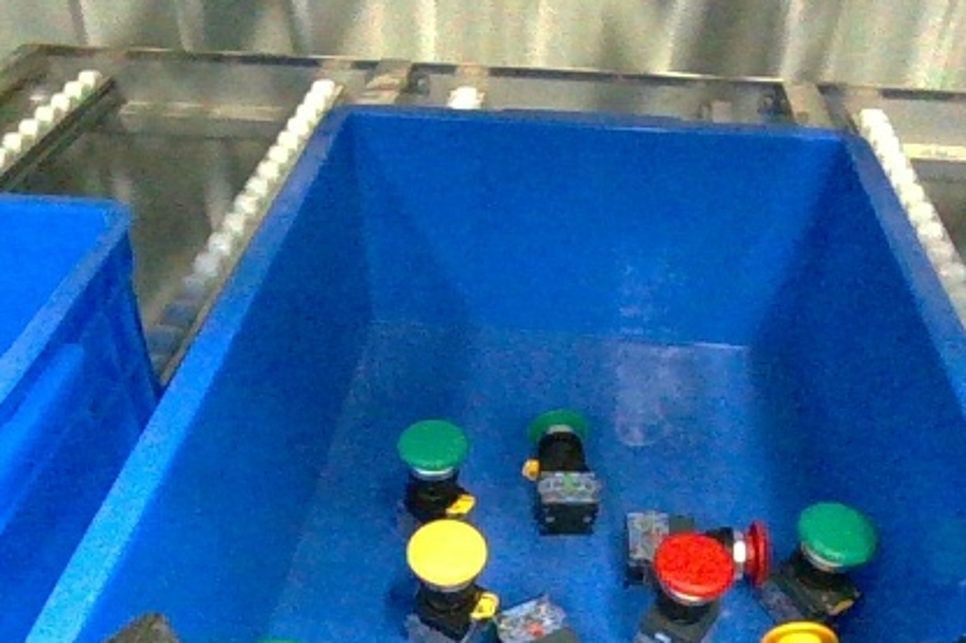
Find the left/right offset of the red button at column 695, row 565 relative to the tips of the gripper. [cm] Number only. Use signs: + is right.

10.1

you're the gripper. is the yellow button at column 447, row 551 less than 81 centimeters from your fingertips?

yes

Determine if the end effector, advanced 20 centimeters along its pointing direction, would still be short of the red button at column 695, row 565.

yes

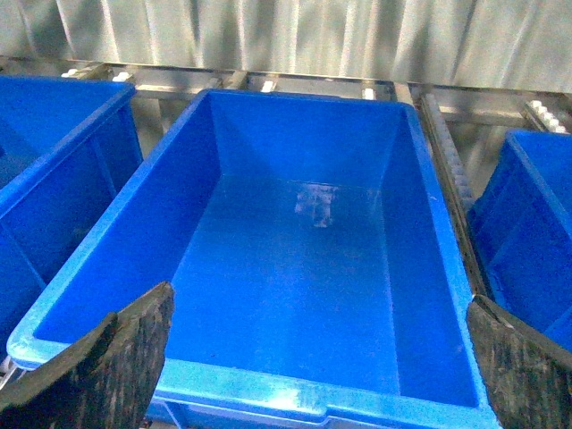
Find the left/right offset of the blue bin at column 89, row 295 relative to the tips of the gripper. [cm] Number only. Count right as positive.

-18.5

Determine if the end effector, advanced 40 centimeters along its pointing direction, would still be short of the blue bin.

no

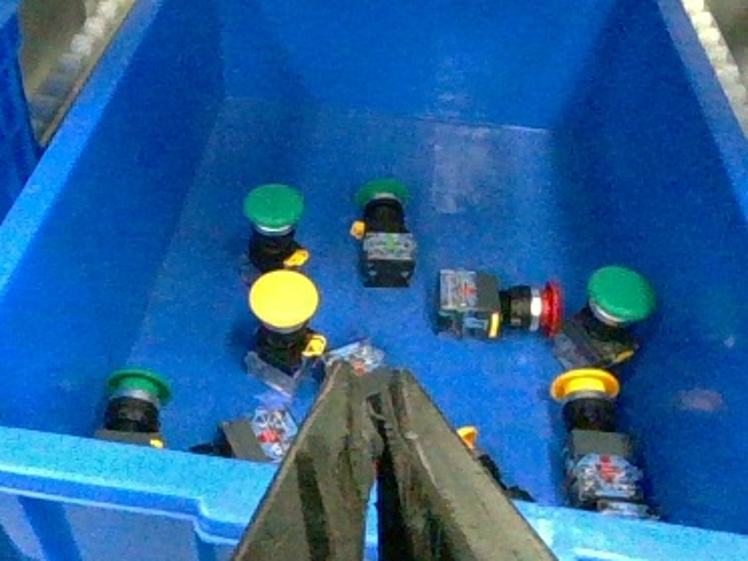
Find the left/right offset of the yellow button at column 282, row 302 relative to the tips of the gripper. [cm] Number only. Positive means right.

-1.6

Determine if the end effector, advanced 54 centimeters along its pointing direction, would still be short of the yellow button at column 282, row 302.

no

